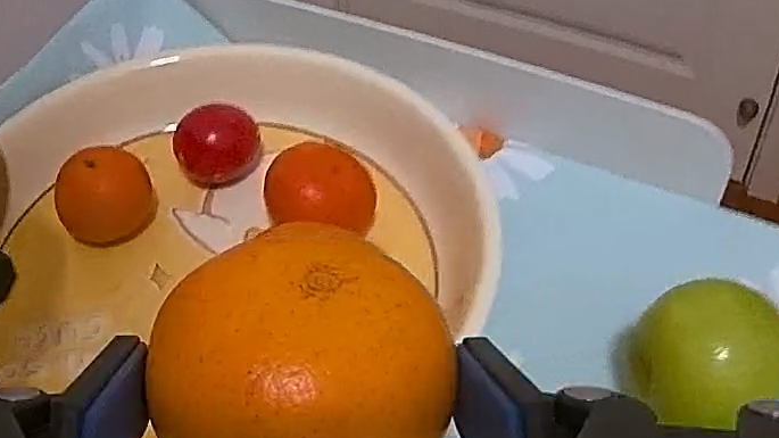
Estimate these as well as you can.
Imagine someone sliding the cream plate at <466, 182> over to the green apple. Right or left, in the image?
Right
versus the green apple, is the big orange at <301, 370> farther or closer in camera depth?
Closer
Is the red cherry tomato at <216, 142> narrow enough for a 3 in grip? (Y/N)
Y
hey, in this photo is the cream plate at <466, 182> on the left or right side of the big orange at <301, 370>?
Right
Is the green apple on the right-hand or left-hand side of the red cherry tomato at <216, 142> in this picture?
Right
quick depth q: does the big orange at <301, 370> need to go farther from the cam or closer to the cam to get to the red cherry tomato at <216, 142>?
Farther
